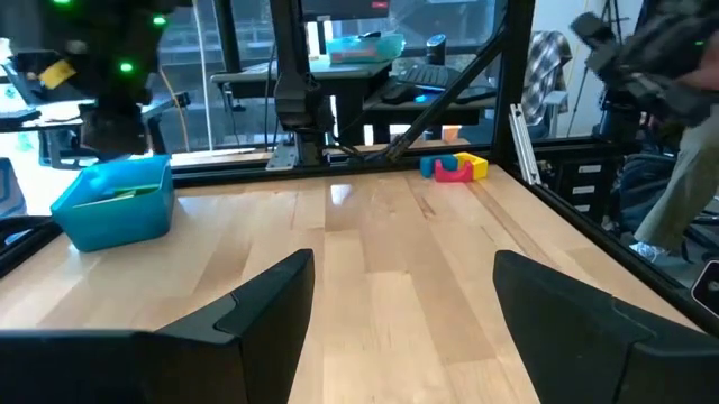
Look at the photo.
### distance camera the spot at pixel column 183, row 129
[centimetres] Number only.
243.8

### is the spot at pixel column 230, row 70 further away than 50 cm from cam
yep

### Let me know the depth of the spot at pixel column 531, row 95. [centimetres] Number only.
237.7

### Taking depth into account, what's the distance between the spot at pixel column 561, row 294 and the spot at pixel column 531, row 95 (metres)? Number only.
2.645

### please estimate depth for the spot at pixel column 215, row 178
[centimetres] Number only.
66.1

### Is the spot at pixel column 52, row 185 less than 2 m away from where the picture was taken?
nope

